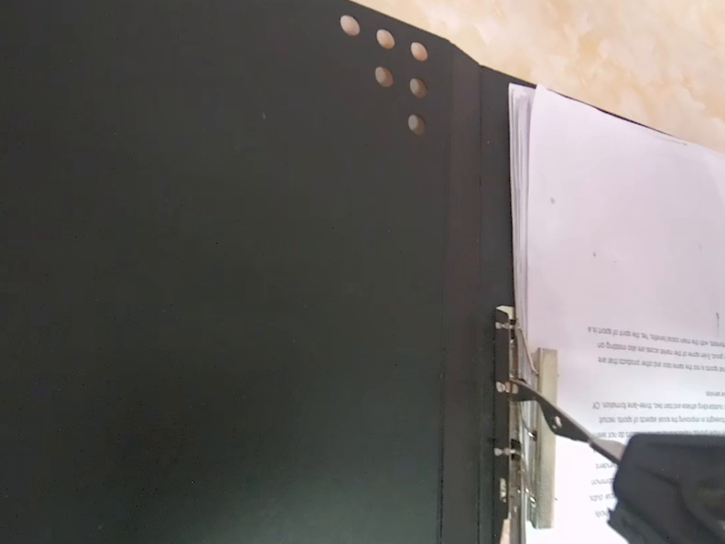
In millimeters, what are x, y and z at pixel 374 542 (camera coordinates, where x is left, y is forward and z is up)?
(-4, 152, -89)

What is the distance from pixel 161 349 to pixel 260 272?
3.7cm

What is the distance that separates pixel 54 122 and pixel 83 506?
0.10 meters

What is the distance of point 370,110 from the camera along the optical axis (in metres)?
0.18

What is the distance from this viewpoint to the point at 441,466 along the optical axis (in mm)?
166

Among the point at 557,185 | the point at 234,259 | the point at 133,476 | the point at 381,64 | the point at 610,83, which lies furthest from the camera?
the point at 610,83

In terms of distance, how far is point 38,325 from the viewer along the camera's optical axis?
13.4cm

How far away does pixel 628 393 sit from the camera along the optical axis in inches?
8.00

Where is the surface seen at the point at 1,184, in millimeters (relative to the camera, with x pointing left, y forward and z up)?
(99, 138, 22)

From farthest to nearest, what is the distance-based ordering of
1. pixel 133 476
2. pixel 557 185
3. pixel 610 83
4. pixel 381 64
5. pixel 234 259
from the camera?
pixel 610 83 > pixel 557 185 > pixel 381 64 > pixel 234 259 > pixel 133 476

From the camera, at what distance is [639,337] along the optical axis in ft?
0.69

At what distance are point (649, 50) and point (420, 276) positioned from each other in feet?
0.67

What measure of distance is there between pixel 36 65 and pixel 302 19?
0.09 meters

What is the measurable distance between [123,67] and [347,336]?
106mm

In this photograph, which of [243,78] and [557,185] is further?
[557,185]

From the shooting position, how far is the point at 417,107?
0.621ft

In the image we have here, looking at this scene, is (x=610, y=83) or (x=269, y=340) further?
(x=610, y=83)

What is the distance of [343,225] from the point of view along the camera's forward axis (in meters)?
0.17

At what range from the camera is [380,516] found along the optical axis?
15.5cm

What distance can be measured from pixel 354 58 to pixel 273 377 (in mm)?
116

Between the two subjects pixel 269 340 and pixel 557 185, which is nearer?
pixel 269 340

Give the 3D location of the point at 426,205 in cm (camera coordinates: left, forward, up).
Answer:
(-2.6, 18.3, 2.4)

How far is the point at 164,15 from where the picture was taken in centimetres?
16.2
